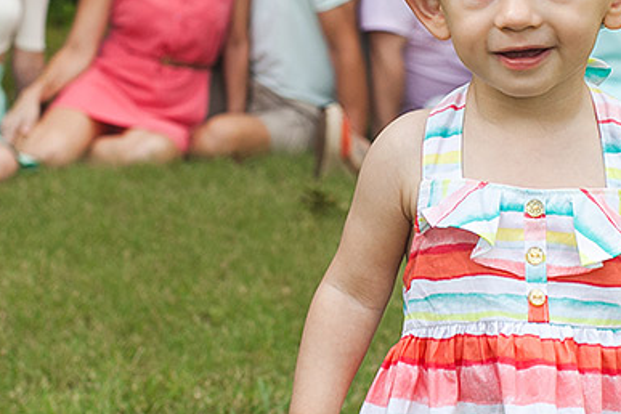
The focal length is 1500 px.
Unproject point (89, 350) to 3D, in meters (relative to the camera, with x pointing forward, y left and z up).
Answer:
(3.58, 0.53, -0.34)

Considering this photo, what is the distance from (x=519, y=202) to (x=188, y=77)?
4753 mm

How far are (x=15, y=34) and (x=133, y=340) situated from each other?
292 centimetres

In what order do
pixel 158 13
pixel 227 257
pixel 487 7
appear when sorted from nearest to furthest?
pixel 487 7, pixel 227 257, pixel 158 13

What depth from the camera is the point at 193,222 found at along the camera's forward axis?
4.77 m

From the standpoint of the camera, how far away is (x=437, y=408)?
174cm

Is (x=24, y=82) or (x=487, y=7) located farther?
(x=24, y=82)

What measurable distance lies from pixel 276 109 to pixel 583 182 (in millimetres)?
4588

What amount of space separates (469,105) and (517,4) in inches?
7.6

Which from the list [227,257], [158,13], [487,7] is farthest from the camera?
[158,13]

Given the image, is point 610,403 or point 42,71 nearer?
point 610,403

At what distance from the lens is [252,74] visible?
21.1 ft

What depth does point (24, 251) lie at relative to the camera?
4424 millimetres

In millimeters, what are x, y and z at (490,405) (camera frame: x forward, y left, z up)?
(1733, -204, -225)

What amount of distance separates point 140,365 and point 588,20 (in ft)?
6.75

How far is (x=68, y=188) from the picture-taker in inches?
210

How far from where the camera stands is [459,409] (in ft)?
5.70

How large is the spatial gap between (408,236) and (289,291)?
7.30 feet

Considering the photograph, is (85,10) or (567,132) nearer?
(567,132)

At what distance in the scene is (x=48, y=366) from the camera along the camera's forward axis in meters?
3.49

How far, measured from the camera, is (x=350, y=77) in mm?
6255

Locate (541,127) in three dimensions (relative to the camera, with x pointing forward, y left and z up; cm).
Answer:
(177, -27, 9)

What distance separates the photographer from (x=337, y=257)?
1.88m
